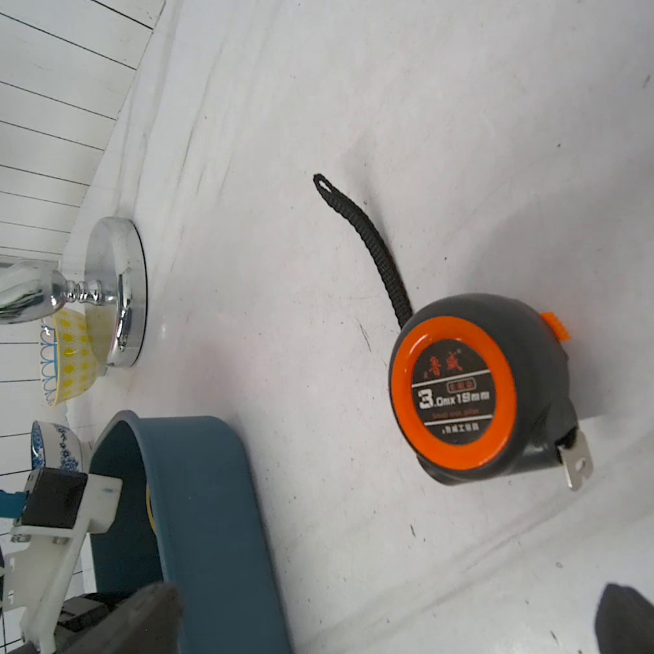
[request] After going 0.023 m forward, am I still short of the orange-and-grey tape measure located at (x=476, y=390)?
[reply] Yes.
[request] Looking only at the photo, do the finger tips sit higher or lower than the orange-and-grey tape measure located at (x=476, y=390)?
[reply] Lower.
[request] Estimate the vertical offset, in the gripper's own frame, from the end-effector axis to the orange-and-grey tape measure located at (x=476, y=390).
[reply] Up by 0.024 m.
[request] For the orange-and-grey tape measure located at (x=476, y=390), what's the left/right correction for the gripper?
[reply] Right by 0.025 m.
